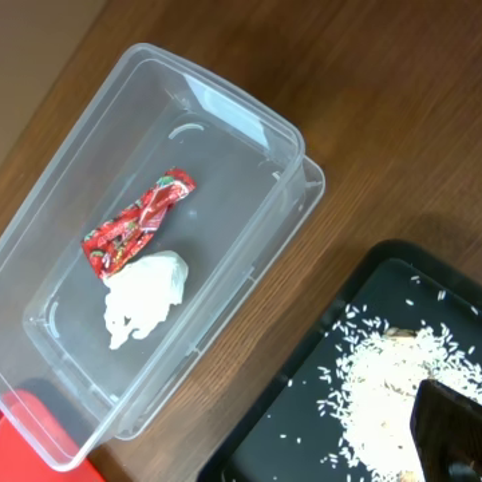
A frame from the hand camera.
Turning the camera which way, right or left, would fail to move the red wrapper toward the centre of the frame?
right
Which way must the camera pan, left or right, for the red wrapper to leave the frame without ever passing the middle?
right
